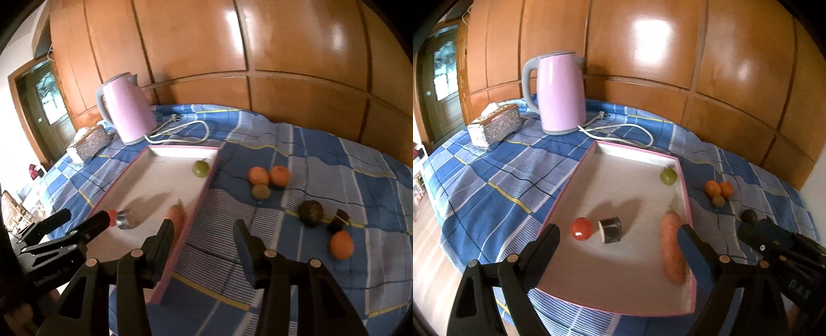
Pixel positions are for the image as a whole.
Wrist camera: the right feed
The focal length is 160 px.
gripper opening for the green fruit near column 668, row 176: 3.3 centimeters
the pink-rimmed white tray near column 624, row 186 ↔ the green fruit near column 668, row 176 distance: 8.3 centimeters
